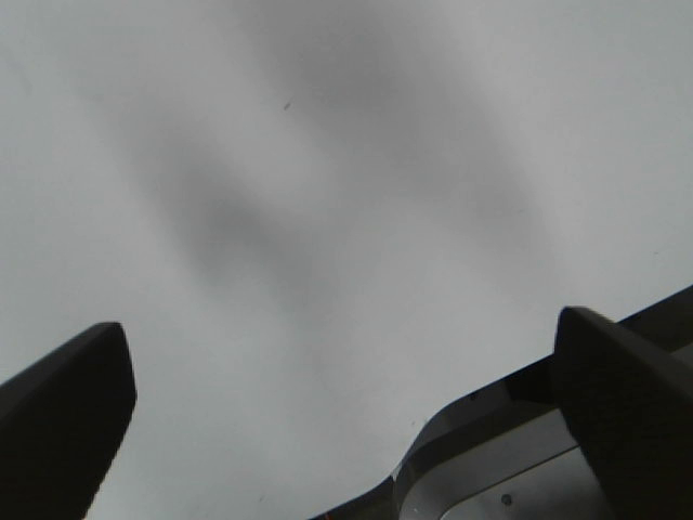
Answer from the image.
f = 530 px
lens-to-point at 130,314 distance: 25.1 cm.
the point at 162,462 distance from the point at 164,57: 19.0 cm.
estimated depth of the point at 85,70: 23.8 cm.
